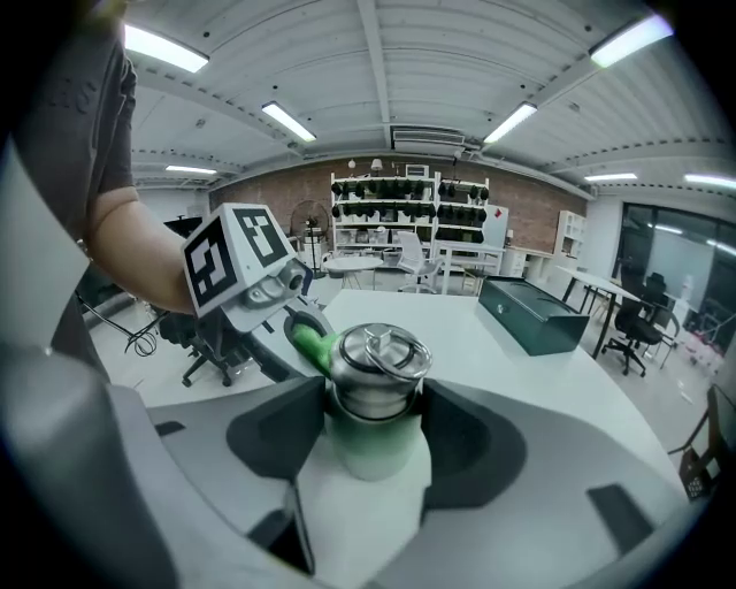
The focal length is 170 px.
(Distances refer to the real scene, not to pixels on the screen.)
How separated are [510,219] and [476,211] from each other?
4.236 ft

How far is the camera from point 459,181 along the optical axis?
268.5 cm

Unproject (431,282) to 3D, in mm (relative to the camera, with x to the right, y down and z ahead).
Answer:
(941, -209, 2651)

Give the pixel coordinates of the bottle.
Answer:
[374,366]

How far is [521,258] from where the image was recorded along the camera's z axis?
296.9cm

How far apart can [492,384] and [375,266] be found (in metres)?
1.147

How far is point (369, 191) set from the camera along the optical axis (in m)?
3.054

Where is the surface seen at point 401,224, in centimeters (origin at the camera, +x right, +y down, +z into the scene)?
(57.6, -136.5, 319.0)

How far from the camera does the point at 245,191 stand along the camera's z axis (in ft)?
12.706

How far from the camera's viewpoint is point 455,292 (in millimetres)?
2605

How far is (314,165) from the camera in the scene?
11.382 feet

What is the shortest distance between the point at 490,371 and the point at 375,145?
4435 millimetres

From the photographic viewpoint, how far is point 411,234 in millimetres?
2014

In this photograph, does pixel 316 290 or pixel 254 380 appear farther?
pixel 316 290

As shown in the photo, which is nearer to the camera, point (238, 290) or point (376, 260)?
point (238, 290)

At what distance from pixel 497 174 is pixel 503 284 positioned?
4421 millimetres

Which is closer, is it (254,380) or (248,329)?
(248,329)

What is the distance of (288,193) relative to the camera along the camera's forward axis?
3.813 m
